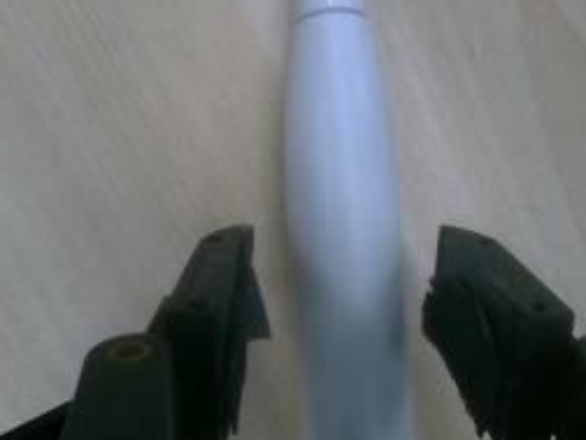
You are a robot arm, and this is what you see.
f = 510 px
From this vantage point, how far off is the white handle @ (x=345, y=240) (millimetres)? 108
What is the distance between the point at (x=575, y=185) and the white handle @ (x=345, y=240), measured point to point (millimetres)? 65
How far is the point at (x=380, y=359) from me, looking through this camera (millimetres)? 109
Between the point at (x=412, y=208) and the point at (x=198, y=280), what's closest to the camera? point at (x=198, y=280)
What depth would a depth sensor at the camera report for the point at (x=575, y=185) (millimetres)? 127
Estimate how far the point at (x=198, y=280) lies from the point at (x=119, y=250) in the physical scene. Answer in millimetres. 54
